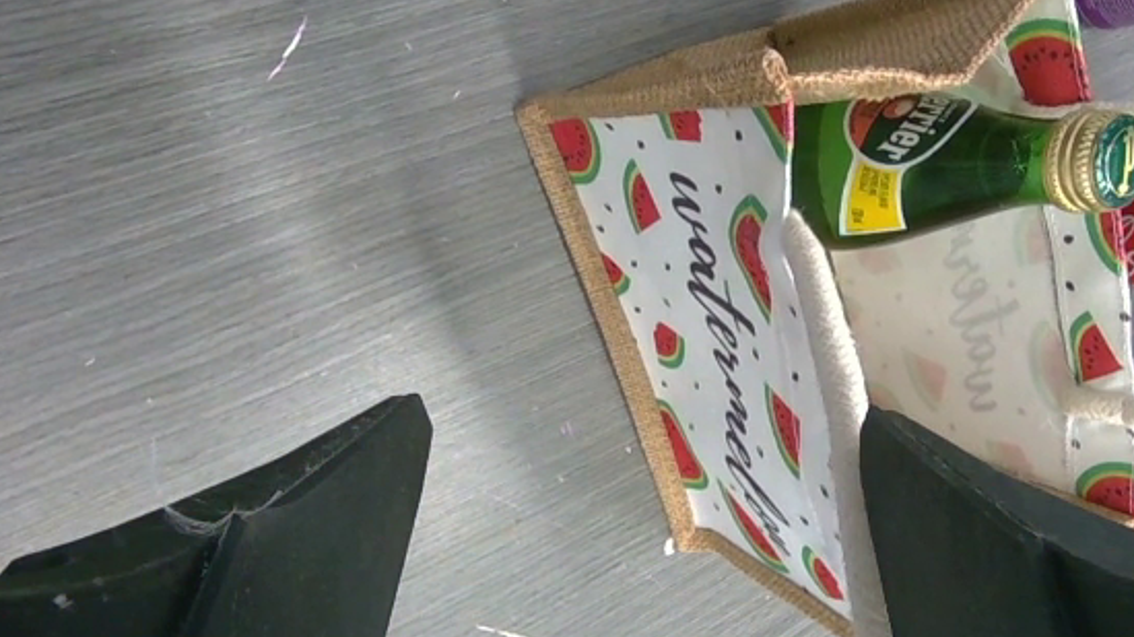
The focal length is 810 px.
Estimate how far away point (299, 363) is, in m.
0.302
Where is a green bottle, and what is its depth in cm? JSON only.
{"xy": [893, 168], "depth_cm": 27.9}
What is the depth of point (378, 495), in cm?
12.4
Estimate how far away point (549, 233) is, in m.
0.340
